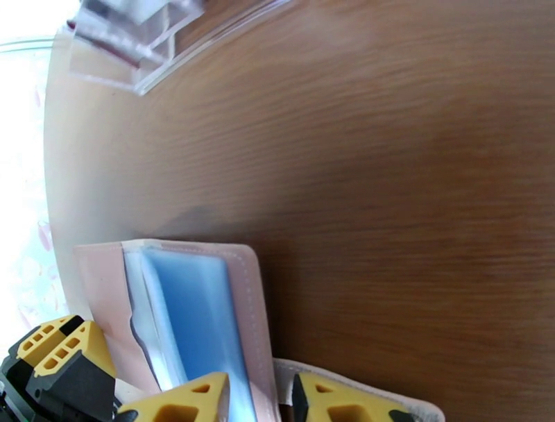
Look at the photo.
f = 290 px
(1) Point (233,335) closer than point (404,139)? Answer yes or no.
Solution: no
